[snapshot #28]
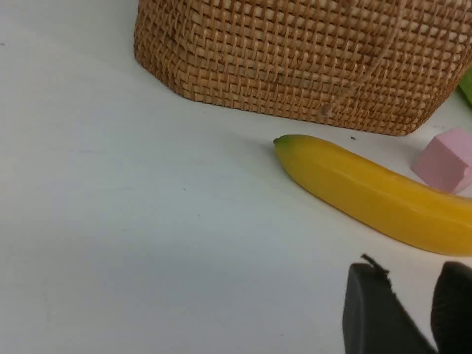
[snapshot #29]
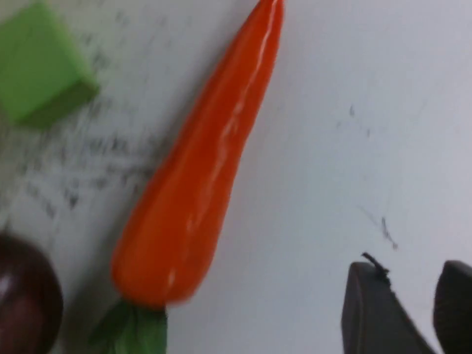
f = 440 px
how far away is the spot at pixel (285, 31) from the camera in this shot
It's roughly 24.0 cm from the lens.
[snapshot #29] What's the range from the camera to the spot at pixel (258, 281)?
23.2 cm from the camera.
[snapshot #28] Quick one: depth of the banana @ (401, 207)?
That's 25.8 cm.
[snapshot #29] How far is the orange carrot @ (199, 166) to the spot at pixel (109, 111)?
The distance is about 6.2 cm.
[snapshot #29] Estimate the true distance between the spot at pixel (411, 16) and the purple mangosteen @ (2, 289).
It comes to 24.2 cm.
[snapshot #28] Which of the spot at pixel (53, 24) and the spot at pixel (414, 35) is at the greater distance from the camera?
The farther one is the spot at pixel (53, 24).
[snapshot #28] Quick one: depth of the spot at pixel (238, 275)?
23.9 cm from the camera.
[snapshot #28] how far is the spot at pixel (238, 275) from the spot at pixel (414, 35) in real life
Somewhere around 18.7 cm.
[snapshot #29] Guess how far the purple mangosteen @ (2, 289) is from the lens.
About 18.3 cm from the camera.
